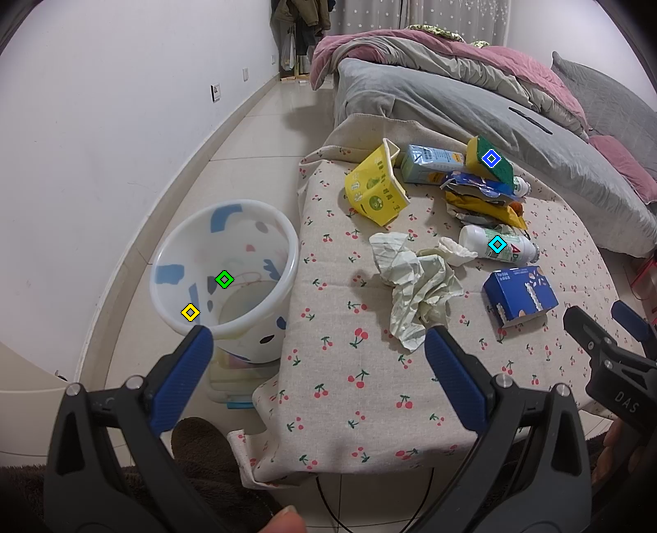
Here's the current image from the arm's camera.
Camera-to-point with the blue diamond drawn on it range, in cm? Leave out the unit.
27.1
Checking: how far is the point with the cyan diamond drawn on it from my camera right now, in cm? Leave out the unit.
23.1
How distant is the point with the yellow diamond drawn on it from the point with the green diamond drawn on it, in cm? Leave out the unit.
9.9
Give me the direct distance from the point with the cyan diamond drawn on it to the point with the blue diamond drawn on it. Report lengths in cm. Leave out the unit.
13.6
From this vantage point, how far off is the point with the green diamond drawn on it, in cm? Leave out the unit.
40.5
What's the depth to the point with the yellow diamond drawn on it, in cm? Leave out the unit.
31.8
